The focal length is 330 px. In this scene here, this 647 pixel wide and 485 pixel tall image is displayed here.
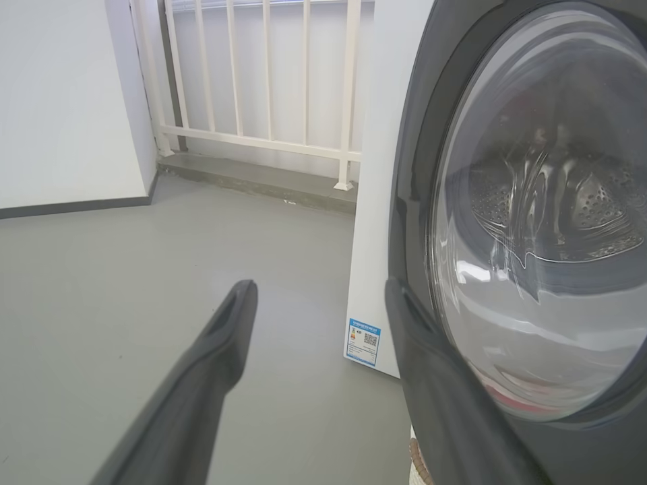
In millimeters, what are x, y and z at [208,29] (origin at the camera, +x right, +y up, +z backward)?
(-548, 1020, -1578)

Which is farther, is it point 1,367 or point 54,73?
point 54,73

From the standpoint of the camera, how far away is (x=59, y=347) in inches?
30.18

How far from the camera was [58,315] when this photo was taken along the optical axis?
86.8 centimetres

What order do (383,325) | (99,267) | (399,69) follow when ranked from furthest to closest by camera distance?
(99,267) → (383,325) → (399,69)

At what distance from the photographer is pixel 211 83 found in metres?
1.686

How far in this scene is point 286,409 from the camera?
0.639 m

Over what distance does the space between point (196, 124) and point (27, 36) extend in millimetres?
766

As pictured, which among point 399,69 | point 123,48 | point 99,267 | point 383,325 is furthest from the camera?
point 123,48

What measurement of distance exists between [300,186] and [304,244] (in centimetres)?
39.5

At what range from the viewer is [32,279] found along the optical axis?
3.348 feet

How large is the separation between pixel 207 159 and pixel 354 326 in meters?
1.577

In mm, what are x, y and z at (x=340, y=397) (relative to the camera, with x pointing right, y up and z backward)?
(37, -328, -668)

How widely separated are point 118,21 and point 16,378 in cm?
147.1

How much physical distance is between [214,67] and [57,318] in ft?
4.420

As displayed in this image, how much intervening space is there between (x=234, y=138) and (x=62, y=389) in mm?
1365

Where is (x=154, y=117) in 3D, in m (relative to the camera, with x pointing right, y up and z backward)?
(-0.922, 0.686, -1.795)

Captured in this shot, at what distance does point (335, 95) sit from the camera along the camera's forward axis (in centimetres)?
145.2

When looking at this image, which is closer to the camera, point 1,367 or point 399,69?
point 399,69

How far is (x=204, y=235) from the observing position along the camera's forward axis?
1.324 m

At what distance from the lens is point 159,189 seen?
182.9cm

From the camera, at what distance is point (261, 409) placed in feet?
2.092

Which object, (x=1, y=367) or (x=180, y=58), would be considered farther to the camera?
(x=180, y=58)
